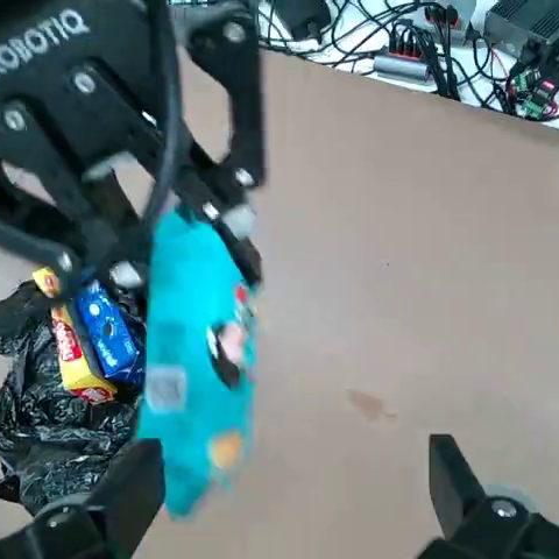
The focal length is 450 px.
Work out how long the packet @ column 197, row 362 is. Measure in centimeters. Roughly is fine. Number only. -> 11
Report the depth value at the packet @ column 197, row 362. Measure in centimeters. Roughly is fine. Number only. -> 17
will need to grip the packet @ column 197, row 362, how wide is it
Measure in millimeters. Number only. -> 41
